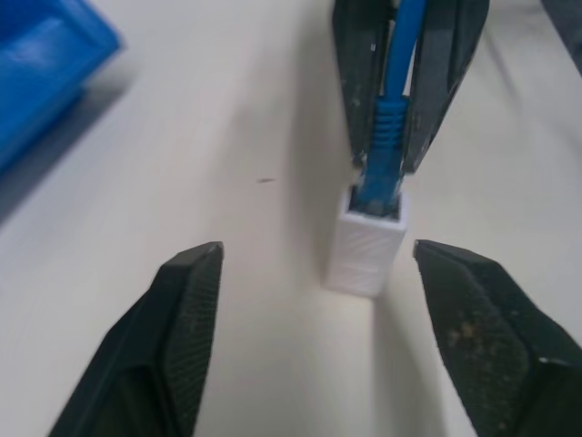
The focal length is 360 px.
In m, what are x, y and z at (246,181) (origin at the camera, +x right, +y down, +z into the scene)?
(-0.020, -0.017, 0.162)

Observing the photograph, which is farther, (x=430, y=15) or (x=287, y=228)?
(x=287, y=228)

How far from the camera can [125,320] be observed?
0.067 m

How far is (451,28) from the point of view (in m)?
0.092

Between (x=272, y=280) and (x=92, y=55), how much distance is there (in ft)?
0.426

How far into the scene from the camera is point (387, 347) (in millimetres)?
115

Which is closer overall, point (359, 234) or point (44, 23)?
point (359, 234)

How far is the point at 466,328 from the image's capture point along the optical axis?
0.074m

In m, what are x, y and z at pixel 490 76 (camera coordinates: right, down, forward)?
(0.125, -0.090, 0.222)

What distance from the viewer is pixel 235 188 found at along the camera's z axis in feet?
0.523

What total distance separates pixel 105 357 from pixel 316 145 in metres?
0.139

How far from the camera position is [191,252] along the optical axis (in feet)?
0.303

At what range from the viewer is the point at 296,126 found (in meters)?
0.187

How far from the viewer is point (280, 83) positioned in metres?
0.211

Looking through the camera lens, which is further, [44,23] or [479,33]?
[44,23]

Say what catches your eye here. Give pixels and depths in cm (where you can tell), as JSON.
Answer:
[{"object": "blue cable", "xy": [392, 110]}, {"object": "white coupler", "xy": [368, 245], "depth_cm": 10.9}]

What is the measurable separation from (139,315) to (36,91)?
122mm

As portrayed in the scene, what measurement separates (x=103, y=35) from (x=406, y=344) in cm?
18.2
